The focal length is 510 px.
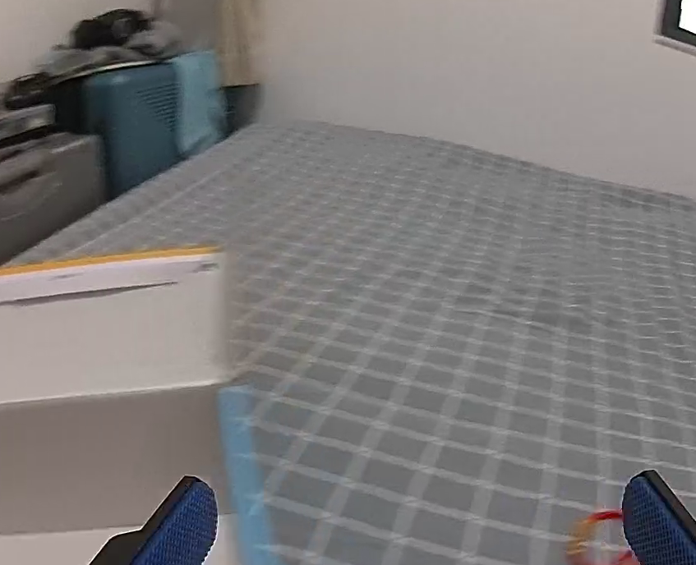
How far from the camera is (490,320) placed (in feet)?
2.031

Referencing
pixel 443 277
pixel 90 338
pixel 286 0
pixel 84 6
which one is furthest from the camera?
pixel 286 0

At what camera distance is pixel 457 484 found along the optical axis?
1.208 feet

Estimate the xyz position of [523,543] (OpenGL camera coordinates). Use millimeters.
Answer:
(124, -188, -315)

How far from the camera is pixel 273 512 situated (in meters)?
0.333

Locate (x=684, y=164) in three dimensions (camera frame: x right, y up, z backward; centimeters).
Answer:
(79.2, 31.2, -99.9)

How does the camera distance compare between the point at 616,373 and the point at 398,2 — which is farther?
the point at 398,2

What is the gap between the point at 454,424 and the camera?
1.427ft

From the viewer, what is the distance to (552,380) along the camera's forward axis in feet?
1.662

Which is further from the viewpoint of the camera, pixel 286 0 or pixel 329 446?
pixel 286 0

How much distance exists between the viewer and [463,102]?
3.779 feet

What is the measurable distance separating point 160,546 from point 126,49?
3.844ft

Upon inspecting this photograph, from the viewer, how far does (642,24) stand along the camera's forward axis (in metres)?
0.912

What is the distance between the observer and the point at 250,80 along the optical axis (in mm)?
1213

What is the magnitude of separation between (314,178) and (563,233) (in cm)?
50.1

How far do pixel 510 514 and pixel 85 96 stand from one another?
1062 millimetres

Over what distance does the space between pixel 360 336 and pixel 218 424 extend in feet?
0.962

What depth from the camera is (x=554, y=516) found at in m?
0.336

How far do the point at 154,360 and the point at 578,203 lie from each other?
2.932 ft

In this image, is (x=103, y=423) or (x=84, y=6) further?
(x=84, y=6)

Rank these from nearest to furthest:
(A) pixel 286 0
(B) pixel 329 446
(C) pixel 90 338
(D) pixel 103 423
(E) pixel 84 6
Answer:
(D) pixel 103 423 → (B) pixel 329 446 → (C) pixel 90 338 → (E) pixel 84 6 → (A) pixel 286 0

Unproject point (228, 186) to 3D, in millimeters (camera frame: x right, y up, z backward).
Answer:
(-238, 192, -970)

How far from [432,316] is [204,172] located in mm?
626
